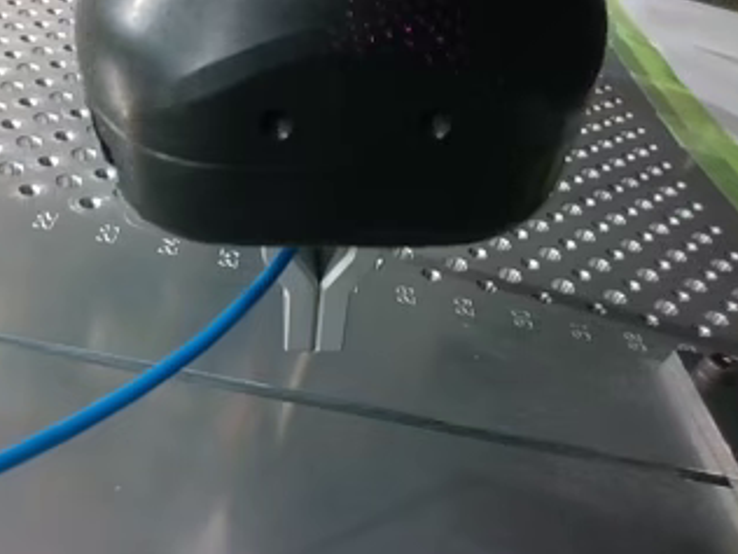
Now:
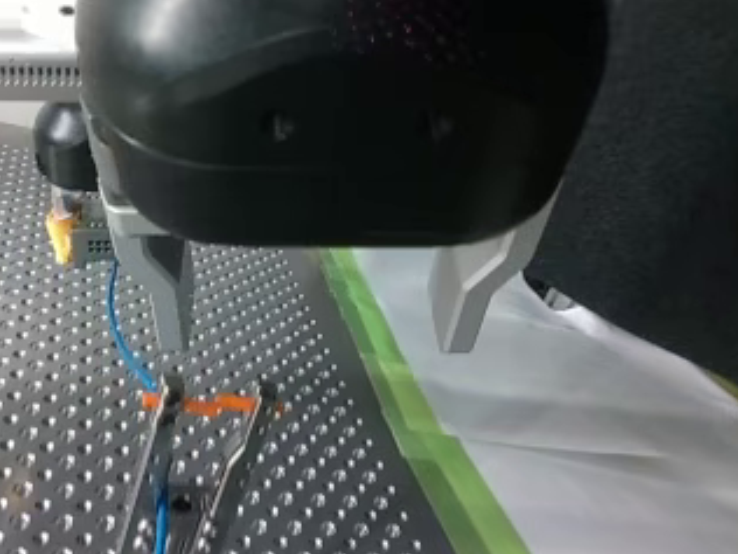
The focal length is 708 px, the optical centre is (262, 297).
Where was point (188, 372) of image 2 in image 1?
hidden
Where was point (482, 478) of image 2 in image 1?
out of view
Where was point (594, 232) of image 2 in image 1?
out of view
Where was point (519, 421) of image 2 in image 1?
out of view
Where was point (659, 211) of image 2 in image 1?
out of view
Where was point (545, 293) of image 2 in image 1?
out of view
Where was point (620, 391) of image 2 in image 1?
out of view
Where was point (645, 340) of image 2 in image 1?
out of view
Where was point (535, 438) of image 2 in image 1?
out of view
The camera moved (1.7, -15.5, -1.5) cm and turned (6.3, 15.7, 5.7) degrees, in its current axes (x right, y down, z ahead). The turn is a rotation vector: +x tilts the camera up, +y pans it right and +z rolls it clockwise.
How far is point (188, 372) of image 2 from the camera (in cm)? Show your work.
Match in image 1: hidden, so can't triangulate
Depth by eye ~ 47.3 cm
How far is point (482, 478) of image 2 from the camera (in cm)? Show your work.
Match in image 1: out of view, so can't triangulate
Depth by eye ~ 46.4 cm
